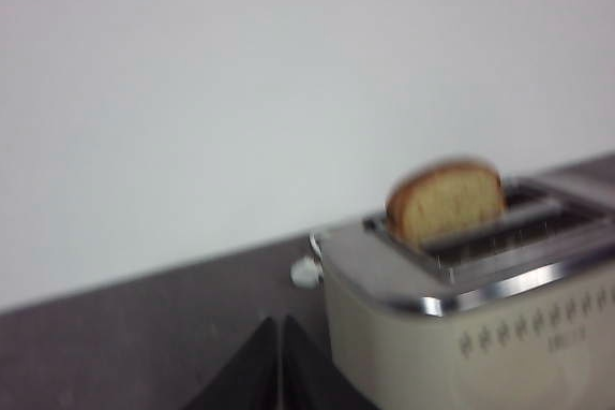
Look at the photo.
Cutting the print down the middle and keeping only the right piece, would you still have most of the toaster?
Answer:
Yes
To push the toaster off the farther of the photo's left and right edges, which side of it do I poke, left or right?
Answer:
Right
